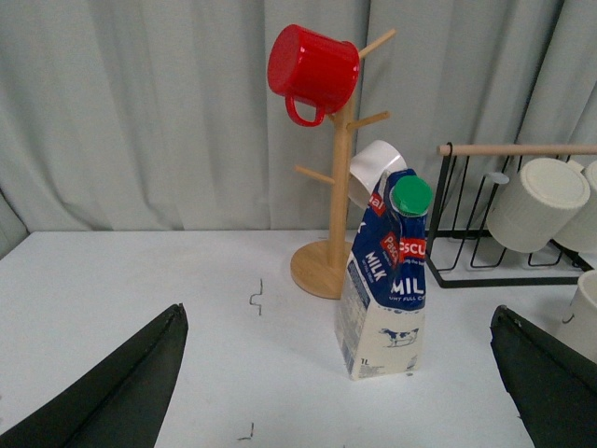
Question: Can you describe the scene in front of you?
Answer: A milk carton stands on a white table in front of a wooden mug tree that holds a red mug and a white one. To the right is a black wire rack with a wooden bar and more white cups, and a pale grey curtain hangs behind everything. The two dark fingers of your gripper reach in from the lower left and lower right.

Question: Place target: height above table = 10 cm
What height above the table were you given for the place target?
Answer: 10 cm

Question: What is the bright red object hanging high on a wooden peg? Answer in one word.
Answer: Mug

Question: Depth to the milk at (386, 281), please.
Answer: 31.4 centimeters

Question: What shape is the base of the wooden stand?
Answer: A round disc

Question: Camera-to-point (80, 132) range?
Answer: 49.6 centimeters

